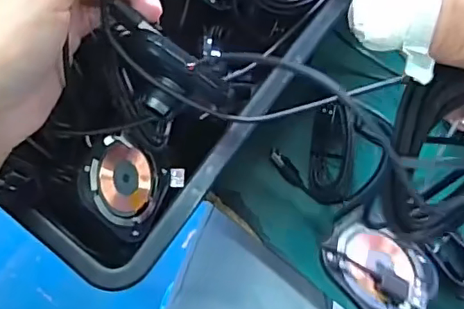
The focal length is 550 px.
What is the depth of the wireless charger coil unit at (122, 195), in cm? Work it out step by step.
Endpoints: (90, 152), (158, 210)
Physical size ≈ 5.1 cm
Size in the image = √((158 − 90)² + (210 − 152)²) = 89 px
Depth = focal length × physical size / size in the image = 550 × 5.1 / 89 = 31.5 cm
